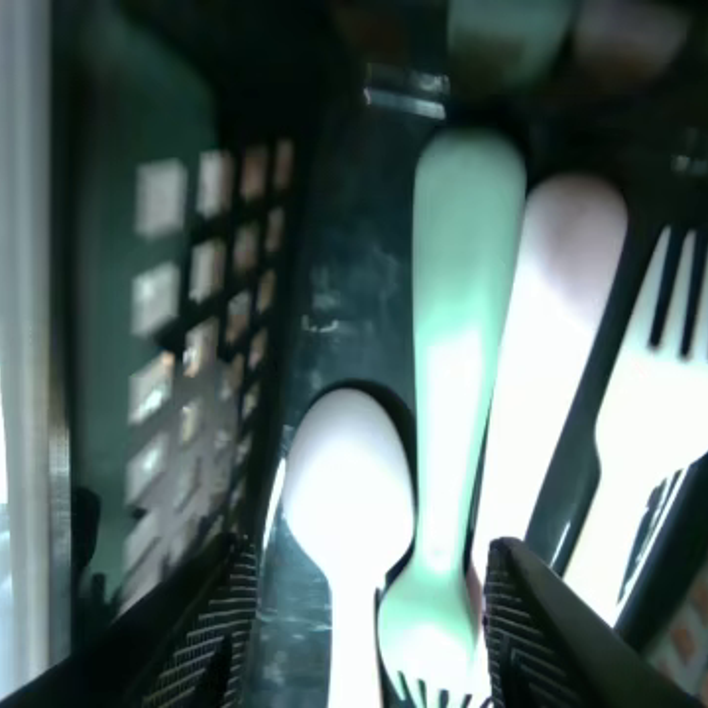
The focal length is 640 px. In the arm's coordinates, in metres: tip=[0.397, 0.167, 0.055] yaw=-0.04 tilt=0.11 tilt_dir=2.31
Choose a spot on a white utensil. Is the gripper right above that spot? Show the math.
White utensil: at (347, 482)
Spot straight below the gripper: (385, 416)
Error right in the picture ~ -0.008 m
Error up in the picture ~ -0.016 m
Picture right, in the arm's axes = (cos(yaw), sin(yaw)) = (cos(-0.04), sin(-0.04)) = (0.999, -0.040)
Picture up, in the arm's axes = (-sin(yaw), cos(yaw)) = (0.040, 0.999)
Move = error right * picture right + error up * picture up = -0.008 * (0.999, -0.040) + (-0.016) * (0.040, 0.999) = (-0.009, -0.016) m
New position = tip + move = (0.397, 0.167) + (-0.009, -0.016) = (0.388, 0.151) m
Distance to move = sqrt((-0.009)**2 + (-0.016)**2) = 0.018 m
Lined up (within 0.02 m)? 0.018 < 0.02, so yes
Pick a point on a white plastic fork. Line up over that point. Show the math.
White plastic fork: at (671, 384)
Spot straight below the gripper: (385, 416)
Error right in the picture ~ 0.062 m
Error up in the picture ~ 0.012 m
Picture right, in the arm's axes = (cos(yaw), sin(yaw)) = (cos(-0.04), sin(-0.04)) = (0.999, -0.040)
Picture up, in the arm's axes = (-sin(yaw), cos(yaw)) = (0.040, 0.999)
Move = error right * picture right + error up * picture up = 0.062 * (0.999, -0.040) + 0.012 * (0.040, 0.999) = (0.062, 0.010) m
New position = tip + move = (0.397, 0.167) + (0.062, 0.010) = (0.459, 0.177) m
Distance to move = sqrt(0.062**2 + 0.010**2) = 0.063 m
Lined up before the move (within 0.02 m)? 0.063 >= 0.02, so no
